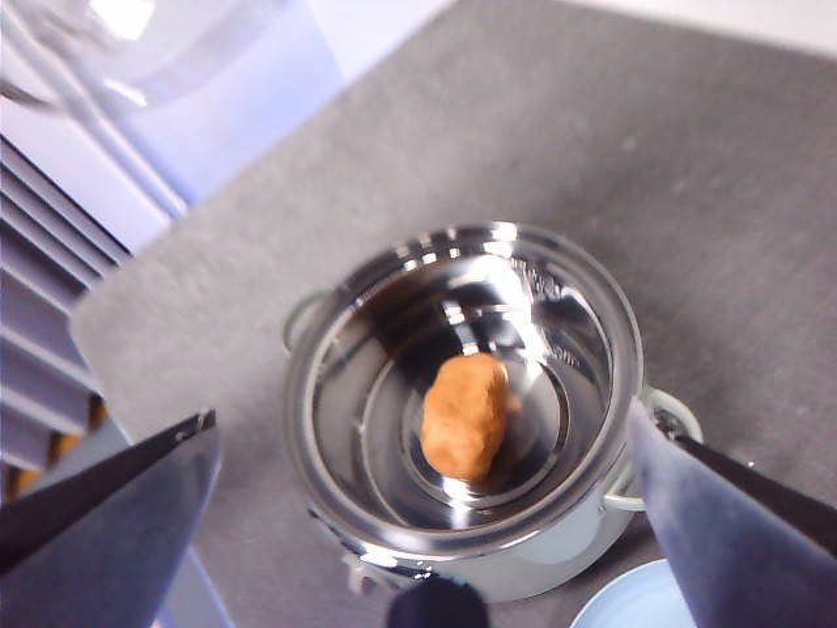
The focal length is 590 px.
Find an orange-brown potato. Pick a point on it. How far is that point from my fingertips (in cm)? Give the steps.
Where the fingertips would meet: at (428, 426), depth ≈ 13.4 cm
Orange-brown potato: at (463, 424), depth ≈ 38.6 cm
Forward = object depth - fingertip depth = 38.6 - 13.4 = 25.2 cm
Right of the fingertips ≈ 2.3 cm
Down from the fingertips ≈ 4.8 cm
Total distance = √(forward² + right² + down²) = √(25.2² + 2.3² + 4.8²) = 25.8 cm
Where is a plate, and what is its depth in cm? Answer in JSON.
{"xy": [644, 598], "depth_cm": 38.2}
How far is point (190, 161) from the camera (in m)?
1.433
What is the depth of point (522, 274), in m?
0.423
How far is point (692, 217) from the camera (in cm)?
54.5
